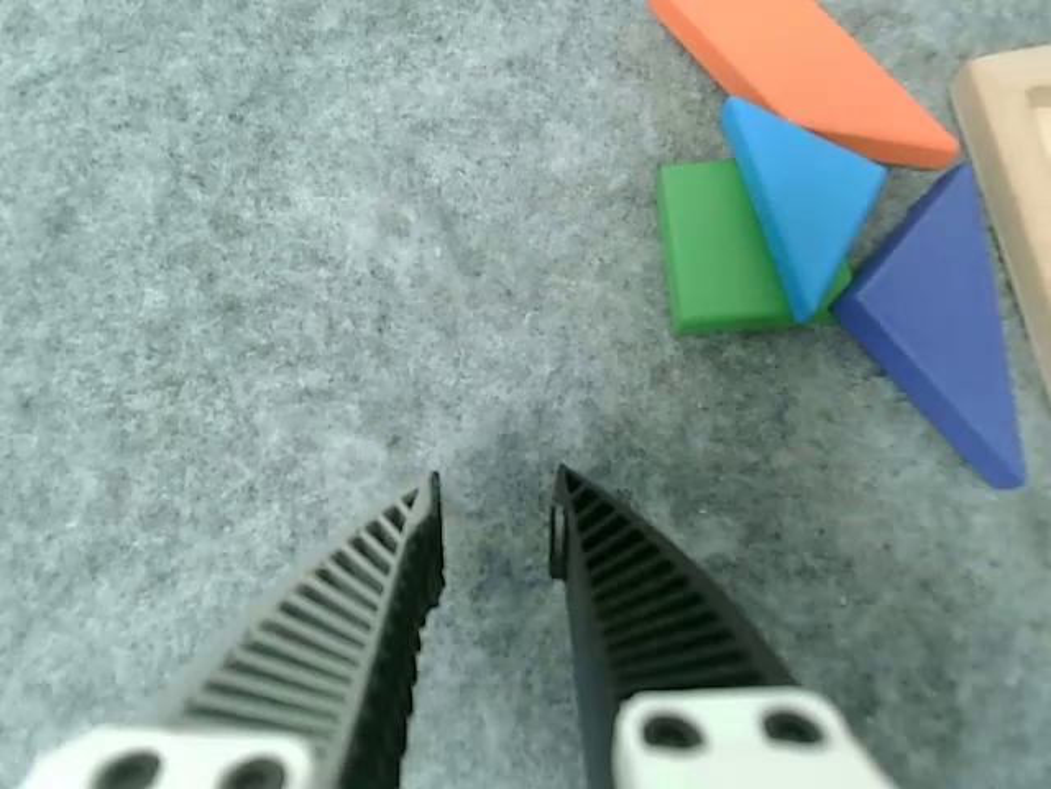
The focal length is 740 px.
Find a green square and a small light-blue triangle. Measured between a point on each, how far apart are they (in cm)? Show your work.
Green square: pixel (725, 286), depth ~ 14.1 cm
Small light-blue triangle: pixel (812, 188), depth ~ 13.7 cm
Gap across the image ~ 2.3 cm
Depth gap = 14.1 - 13.7 = 0.4 cm
Total distance = sqrt(gap across the image**2 + depth gap**2) = sqrt(2.3**2 + 0.4**2) = 2.3 cm
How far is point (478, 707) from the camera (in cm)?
13.7
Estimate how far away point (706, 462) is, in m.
0.144
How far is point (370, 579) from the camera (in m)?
0.103
